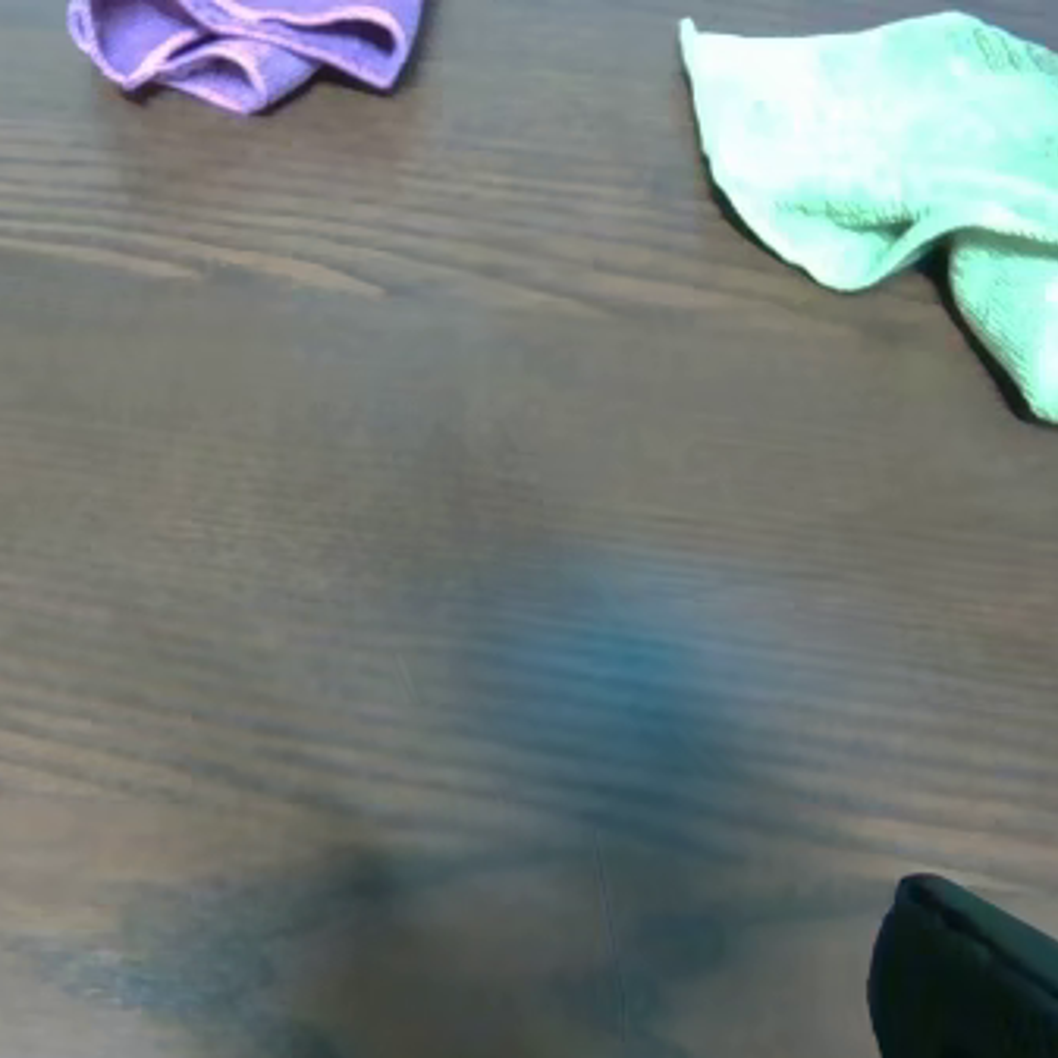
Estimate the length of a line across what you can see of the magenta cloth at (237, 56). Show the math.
True size: about 11.7 cm
Opposite edges: (92, 56), (406, 56)
Size in the image = 406 - 92 = 314 px
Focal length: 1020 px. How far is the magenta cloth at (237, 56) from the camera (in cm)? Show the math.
Depth = focal length * true size / size in the image = 1020 * 11.7 / 314 = 38.0 cm
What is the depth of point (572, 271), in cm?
35.0
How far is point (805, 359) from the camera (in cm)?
33.0
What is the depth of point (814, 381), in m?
0.325
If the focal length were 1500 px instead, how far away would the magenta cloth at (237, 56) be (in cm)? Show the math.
Depth = focal length * true size / size in the image = 1500 * 11.7 / 314 = 55.9 cm
